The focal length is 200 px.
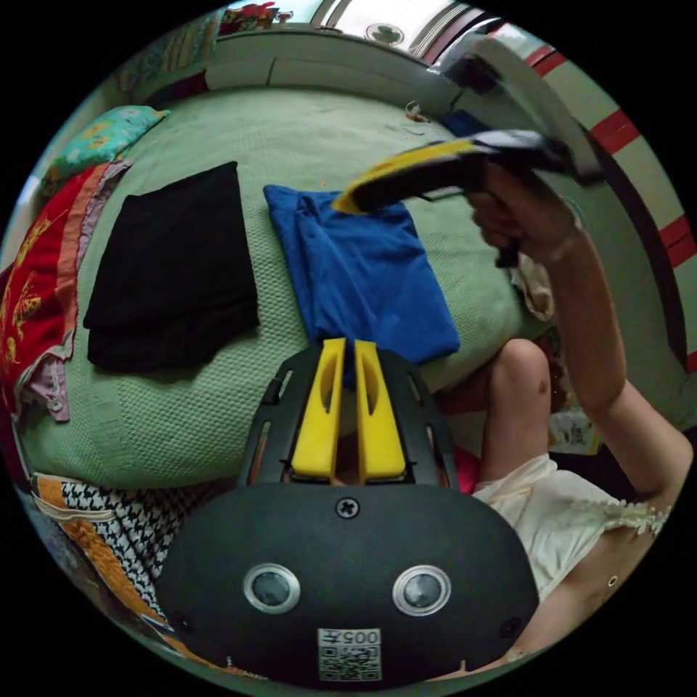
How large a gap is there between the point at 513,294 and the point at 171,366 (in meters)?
0.85

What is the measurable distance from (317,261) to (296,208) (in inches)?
5.06

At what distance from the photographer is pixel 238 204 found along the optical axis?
288mm

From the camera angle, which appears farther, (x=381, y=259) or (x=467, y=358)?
(x=467, y=358)

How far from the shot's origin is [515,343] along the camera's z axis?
47.2 centimetres

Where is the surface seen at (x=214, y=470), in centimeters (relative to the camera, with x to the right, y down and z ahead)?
(-22.7, 19.4, 25.7)

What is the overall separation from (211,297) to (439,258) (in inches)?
19.11

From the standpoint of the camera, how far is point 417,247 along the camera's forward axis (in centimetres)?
37.7

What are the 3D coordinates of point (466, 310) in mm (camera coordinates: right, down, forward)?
(272, -101, 428)

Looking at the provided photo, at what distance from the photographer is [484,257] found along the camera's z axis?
1.629 feet

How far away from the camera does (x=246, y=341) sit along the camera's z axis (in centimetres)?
28.3

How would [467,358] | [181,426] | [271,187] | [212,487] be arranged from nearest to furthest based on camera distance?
1. [181,426]
2. [271,187]
3. [467,358]
4. [212,487]

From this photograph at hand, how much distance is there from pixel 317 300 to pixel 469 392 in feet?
1.95

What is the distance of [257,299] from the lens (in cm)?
28.9

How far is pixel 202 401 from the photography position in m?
0.25

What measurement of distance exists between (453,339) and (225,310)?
0.40 meters

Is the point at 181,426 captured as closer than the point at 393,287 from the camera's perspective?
Yes

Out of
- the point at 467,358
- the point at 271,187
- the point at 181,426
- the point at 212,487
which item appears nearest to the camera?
the point at 181,426

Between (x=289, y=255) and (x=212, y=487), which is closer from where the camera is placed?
(x=289, y=255)

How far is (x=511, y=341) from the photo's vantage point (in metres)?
0.48

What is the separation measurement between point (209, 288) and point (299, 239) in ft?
0.53

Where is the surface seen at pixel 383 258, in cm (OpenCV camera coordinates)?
(6.2, -18.0, 35.7)

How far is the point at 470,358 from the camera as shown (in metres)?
0.44
